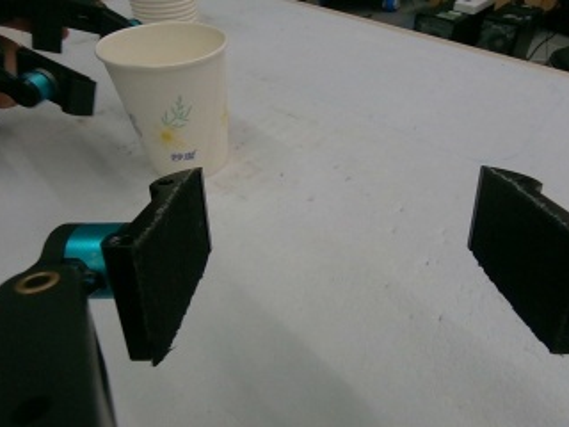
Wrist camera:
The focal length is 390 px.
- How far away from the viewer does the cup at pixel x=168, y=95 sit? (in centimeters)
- 21.3 centimetres.
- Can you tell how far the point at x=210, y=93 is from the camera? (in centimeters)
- 22.5 centimetres.
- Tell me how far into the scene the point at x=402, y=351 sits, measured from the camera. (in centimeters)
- 16.6 centimetres.
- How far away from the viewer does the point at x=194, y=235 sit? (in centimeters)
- 10.9 centimetres.
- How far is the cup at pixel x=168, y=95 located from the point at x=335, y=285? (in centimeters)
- 13.5 centimetres.
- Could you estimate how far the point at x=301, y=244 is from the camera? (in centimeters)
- 21.4 centimetres.
